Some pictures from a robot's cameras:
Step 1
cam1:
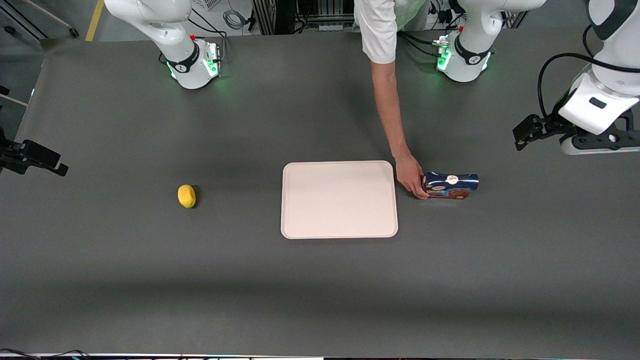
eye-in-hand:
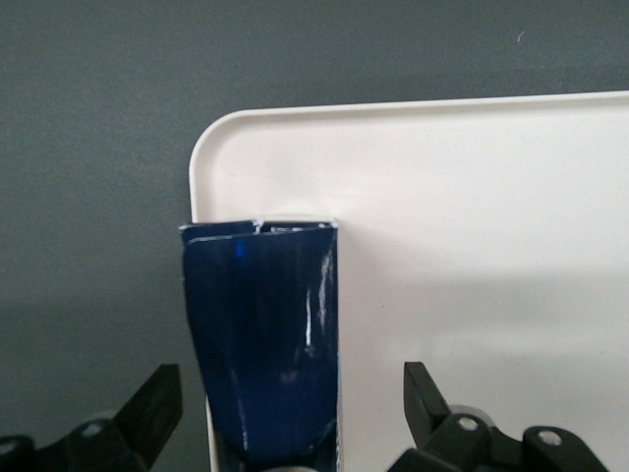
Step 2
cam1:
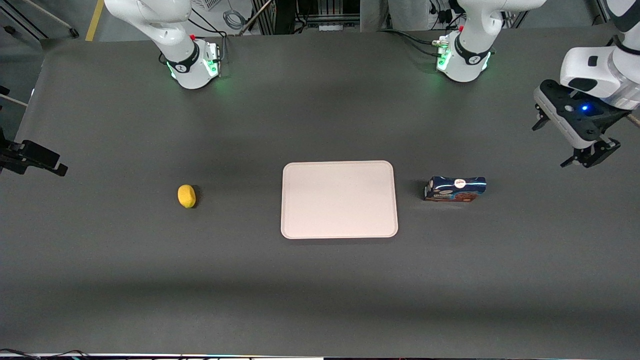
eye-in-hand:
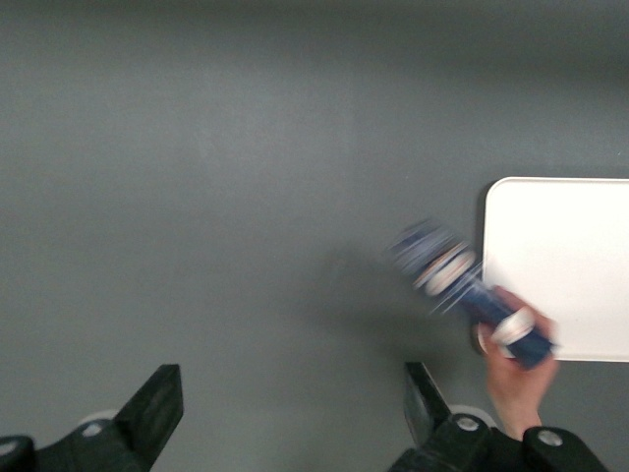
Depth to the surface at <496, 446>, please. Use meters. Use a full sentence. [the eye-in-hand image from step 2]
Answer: From the look of it, the surface at <496, 446> is 0.098m from the camera.
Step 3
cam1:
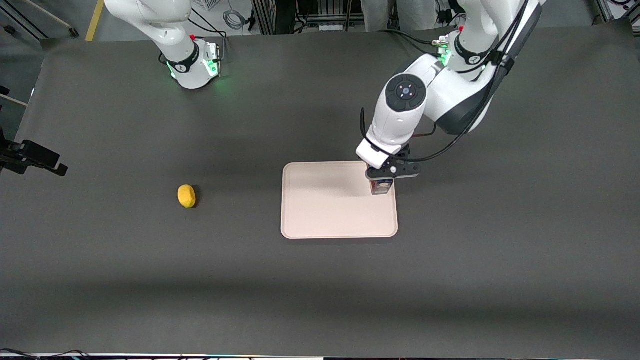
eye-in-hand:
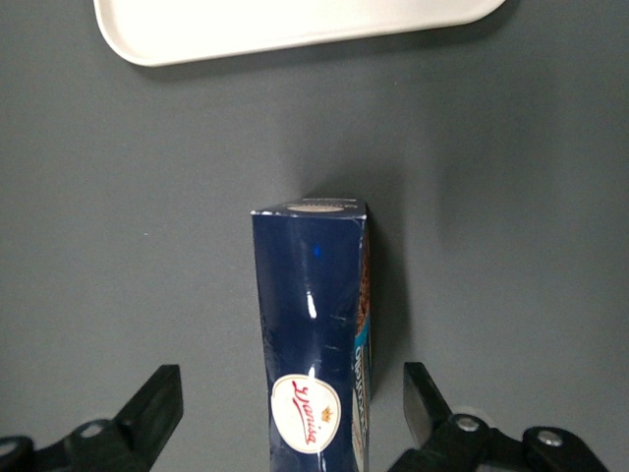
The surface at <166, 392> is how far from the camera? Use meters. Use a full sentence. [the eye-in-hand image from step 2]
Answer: From the look of it, the surface at <166, 392> is 0.133m from the camera.
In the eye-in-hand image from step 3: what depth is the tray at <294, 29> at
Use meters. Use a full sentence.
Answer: The range from the camera to the tray at <294, 29> is 0.227m.
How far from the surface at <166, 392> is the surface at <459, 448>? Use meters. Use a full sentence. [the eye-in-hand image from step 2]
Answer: The 3D distance between the surface at <459, 448> and the surface at <166, 392> comes to 0.097m.
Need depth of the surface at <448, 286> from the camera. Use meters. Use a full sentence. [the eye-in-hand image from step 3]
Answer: Seen from the camera, the surface at <448, 286> lies at a depth of 0.248m.
